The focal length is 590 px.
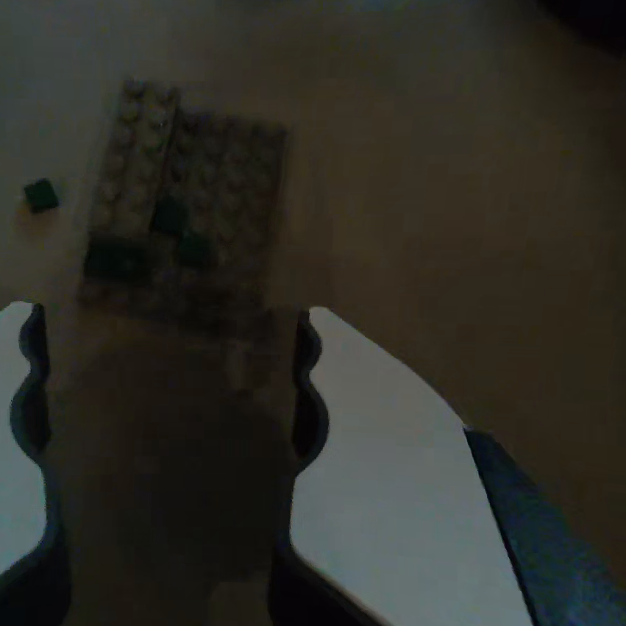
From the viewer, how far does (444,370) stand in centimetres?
17.3

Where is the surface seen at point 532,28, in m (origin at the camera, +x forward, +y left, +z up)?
(0.215, -0.064, 0.088)

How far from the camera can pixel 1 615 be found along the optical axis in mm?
58

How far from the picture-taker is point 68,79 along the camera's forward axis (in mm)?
171

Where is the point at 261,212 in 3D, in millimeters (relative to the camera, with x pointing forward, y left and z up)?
(171, 17, 27)

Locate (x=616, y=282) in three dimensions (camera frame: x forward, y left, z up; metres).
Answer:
(0.194, -0.081, 0.007)

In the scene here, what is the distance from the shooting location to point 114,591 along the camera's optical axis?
0.438 feet

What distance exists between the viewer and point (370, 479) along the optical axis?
85 mm

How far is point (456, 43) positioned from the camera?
0.207 m

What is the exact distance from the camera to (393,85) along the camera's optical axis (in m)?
0.197

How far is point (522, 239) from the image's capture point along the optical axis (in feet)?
0.627

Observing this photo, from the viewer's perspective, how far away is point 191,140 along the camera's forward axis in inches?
6.77
